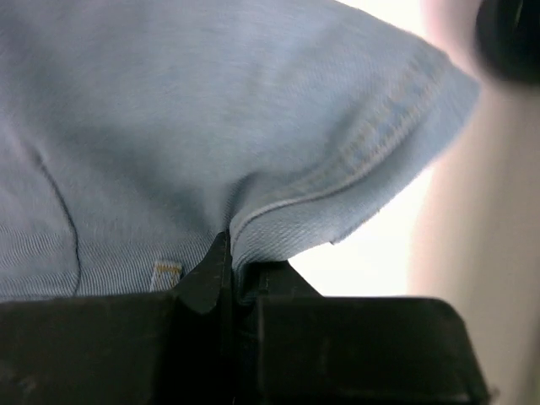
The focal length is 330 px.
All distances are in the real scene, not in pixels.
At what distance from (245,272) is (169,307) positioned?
6.6 centimetres

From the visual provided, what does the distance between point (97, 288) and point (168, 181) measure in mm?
56

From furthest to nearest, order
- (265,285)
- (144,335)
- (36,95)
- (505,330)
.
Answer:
(505,330)
(36,95)
(265,285)
(144,335)

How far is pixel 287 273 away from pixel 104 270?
9.0cm

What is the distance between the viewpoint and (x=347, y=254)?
0.523ft

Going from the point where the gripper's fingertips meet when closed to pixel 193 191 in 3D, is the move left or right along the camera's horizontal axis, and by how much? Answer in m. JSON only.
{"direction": "left", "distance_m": 0.026}

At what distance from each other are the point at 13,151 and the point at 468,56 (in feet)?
0.630

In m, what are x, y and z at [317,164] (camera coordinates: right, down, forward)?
(0.019, -0.016, 0.141)

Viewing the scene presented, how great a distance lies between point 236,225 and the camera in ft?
0.411

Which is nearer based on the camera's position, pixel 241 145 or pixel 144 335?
pixel 144 335

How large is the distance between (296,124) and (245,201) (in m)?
0.039

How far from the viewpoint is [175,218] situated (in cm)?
14.1

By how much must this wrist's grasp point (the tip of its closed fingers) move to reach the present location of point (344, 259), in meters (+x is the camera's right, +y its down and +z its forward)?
(0.041, 0.009, 0.011)

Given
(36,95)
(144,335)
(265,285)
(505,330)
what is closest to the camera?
(144,335)

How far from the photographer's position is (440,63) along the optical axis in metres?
0.137

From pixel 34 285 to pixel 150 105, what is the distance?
3.64 inches

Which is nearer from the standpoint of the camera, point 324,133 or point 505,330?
point 324,133

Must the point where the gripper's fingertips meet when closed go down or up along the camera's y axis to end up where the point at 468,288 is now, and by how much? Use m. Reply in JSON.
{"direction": "down", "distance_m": 0.026}

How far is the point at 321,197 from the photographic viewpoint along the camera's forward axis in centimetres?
13.4

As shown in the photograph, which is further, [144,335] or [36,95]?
[36,95]

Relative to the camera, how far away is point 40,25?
0.123m

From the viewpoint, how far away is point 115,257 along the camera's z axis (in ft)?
0.468

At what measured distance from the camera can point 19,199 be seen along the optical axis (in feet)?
0.444

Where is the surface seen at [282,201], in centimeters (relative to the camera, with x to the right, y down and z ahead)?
(0.4, -0.1, 12.8)

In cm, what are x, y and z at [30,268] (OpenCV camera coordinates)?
(-10.4, 2.8, 14.1)

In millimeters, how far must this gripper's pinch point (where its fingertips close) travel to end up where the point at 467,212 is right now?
101

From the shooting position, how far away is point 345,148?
5.45 inches
